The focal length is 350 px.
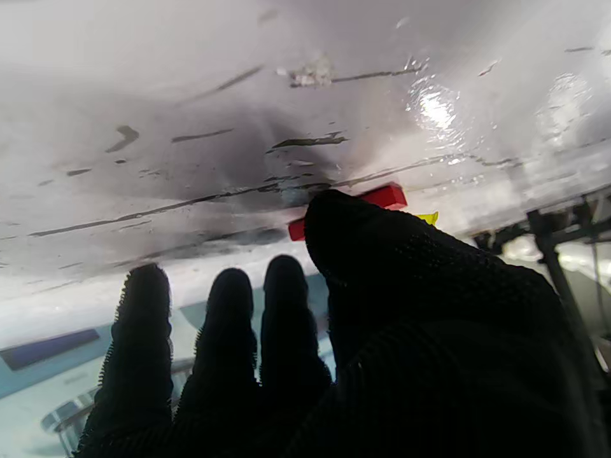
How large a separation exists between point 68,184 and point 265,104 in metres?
0.04

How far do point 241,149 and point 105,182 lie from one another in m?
0.02

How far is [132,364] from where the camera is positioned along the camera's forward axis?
95mm

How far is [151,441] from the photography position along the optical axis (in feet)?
0.24

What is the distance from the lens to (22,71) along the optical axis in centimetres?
3.4

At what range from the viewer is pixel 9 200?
0.06 metres

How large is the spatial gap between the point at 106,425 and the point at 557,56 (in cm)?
12.5

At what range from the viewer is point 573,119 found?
108mm

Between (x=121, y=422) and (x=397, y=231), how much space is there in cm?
8.0

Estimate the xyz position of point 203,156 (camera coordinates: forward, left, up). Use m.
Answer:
(0.062, 0.018, 0.013)

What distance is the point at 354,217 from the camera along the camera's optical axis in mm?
70

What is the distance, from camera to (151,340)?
0.10 m

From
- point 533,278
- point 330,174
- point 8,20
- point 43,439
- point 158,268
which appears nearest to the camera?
point 8,20

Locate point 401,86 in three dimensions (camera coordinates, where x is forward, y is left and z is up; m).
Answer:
(0.058, -0.016, 0.024)

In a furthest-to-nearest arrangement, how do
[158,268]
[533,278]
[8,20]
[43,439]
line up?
[43,439] → [158,268] → [533,278] → [8,20]

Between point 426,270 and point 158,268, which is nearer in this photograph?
point 426,270

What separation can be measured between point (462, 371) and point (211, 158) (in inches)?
2.03

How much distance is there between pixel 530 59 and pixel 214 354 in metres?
0.10

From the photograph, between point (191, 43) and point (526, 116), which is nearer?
point (191, 43)

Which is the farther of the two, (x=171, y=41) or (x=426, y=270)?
(x=426, y=270)

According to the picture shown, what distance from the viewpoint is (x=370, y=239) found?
0.06 metres

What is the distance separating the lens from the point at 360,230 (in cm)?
6.7

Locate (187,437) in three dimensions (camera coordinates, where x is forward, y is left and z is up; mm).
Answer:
(75, 26, -45)
